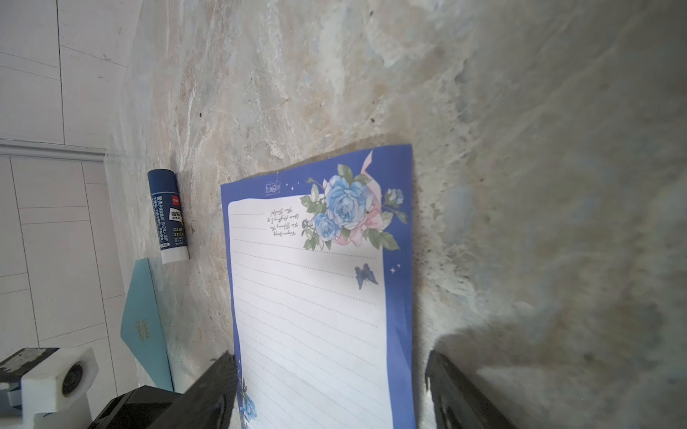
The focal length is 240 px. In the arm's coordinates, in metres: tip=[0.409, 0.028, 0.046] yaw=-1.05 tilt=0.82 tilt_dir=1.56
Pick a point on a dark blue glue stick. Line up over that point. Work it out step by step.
Dark blue glue stick: at (161, 177)
Going straight down, the gripper lands at: (367, 340)
Gap right in the picture: about -0.255 m
Gap up in the picture: about 0.091 m
Picture right, in the arm's axes = (cos(yaw), sin(yaw)) = (cos(-1.05), sin(-1.05)) = (0.498, -0.867)
Picture up, in the arm's axes = (-sin(yaw), cos(yaw)) = (0.867, 0.498)
Move = gap right * picture right + gap up * picture up = -0.255 * (0.498, -0.867) + 0.091 * (0.867, 0.498) = (-0.048, 0.266) m
Goal = tip + move = (0.409, 0.028) + (-0.048, 0.266) = (0.361, 0.294) m
Distance to move = sqrt((-0.048)^2 + 0.266^2) = 0.270 m
Already lined up (within 0.02 m)? 0.270 >= 0.02, so no
